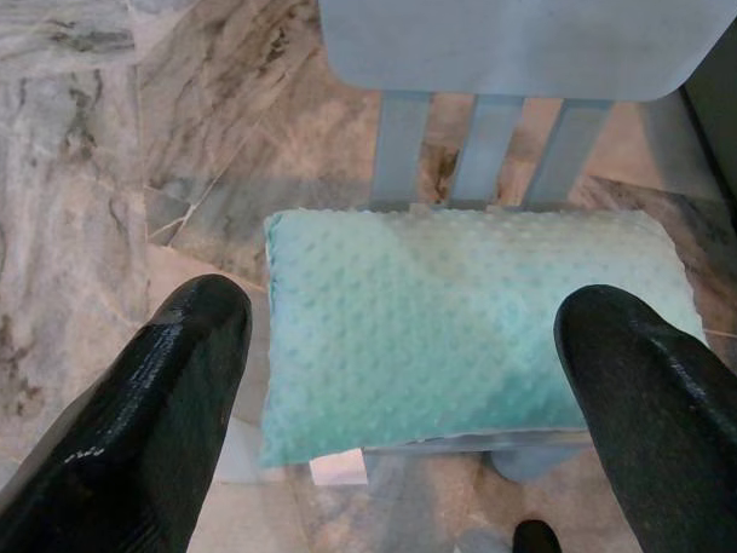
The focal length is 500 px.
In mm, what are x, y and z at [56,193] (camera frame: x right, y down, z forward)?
(-563, -150, 879)

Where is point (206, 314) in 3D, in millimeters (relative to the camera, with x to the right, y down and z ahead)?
(-28, 7, 84)

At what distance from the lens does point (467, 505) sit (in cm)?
73.2

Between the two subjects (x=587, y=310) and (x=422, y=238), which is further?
(x=422, y=238)

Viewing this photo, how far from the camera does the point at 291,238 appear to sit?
18.49 inches

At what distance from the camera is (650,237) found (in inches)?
19.78

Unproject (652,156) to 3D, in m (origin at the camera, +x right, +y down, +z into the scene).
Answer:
(0.606, -0.255, 1.032)

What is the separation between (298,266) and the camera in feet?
1.476

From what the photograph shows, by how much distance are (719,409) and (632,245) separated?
481 millimetres

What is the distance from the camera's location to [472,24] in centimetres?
38.3

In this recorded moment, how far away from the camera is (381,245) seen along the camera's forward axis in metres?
0.459

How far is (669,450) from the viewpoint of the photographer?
6.8cm

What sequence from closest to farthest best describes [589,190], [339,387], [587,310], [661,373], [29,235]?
1. [661,373]
2. [587,310]
3. [339,387]
4. [29,235]
5. [589,190]

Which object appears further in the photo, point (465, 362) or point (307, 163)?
point (307, 163)

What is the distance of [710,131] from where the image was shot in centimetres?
97.0

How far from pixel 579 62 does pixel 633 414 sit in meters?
0.419

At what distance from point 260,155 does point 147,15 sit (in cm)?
45.9

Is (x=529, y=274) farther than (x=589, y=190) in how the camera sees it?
No

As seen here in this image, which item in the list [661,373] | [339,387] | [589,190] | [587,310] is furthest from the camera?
[589,190]

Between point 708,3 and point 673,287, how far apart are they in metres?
0.244

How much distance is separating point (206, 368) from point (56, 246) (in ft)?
3.023

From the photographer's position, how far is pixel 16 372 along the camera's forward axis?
2.473 ft

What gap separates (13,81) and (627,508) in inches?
48.53
